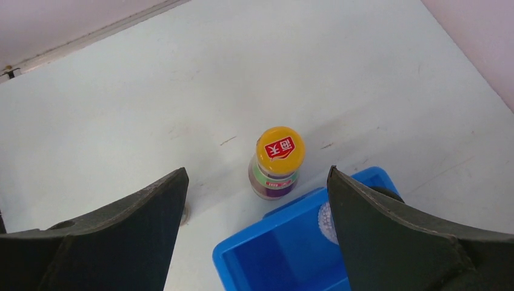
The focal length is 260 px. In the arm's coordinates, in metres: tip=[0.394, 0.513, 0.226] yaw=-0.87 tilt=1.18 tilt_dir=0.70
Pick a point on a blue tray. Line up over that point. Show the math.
Blue tray: at (276, 260)
Where the gripper would land: (258, 202)
Gap right in the picture ≈ 0.021 m
Gap up in the picture ≈ -0.073 m
Picture right, in the arm's axes = (cos(yaw), sin(yaw)) = (cos(-0.87), sin(-0.87)) = (0.645, -0.764)
Picture up, in the arm's axes = (-sin(yaw), cos(yaw)) = (0.764, 0.645)
Move = gap right × picture right + gap up × picture up = 0.021 × (0.645, -0.764) + (-0.073) × (0.764, 0.645) = (-0.042, -0.063) m
Goal = tip + move = (0.394, 0.513) + (-0.042, -0.063) = (0.352, 0.450) m
Distance to move = √((-0.042)² + (-0.063)²) = 0.076 m
Lined up before moving (within 0.02 m)? 0.076 ≥ 0.02, so no
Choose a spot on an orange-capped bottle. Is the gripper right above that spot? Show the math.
Orange-capped bottle: at (277, 151)
Where the gripper would land: (258, 202)
Gap right in the picture ≈ 0.013 m
Gap up in the picture ≈ 0.019 m
Picture right, in the arm's axes = (cos(yaw), sin(yaw)) = (cos(-0.87), sin(-0.87)) = (0.645, -0.764)
Picture up, in the arm's axes = (-sin(yaw), cos(yaw)) = (0.764, 0.645)
Move = gap right × picture right + gap up × picture up = 0.013 × (0.645, -0.764) + 0.019 × (0.764, 0.645) = (0.023, 0.002) m
Goal = tip + move = (0.394, 0.513) + (0.023, 0.002) = (0.417, 0.515) m
Distance to move = √(0.023² + 0.002²) = 0.023 m
Lined up (within 0.02 m)? 0.023 ≥ 0.02, so no
